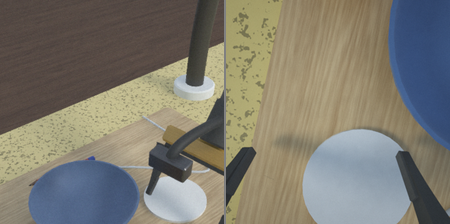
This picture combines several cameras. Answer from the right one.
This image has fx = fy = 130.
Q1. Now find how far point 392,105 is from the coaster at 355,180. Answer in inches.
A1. 2.8

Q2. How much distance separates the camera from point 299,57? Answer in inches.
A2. 4.4

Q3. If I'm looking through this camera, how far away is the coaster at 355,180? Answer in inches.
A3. 4.5

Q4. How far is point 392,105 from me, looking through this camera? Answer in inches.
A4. 4.6

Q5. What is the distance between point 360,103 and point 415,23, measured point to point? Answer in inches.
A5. 3.0

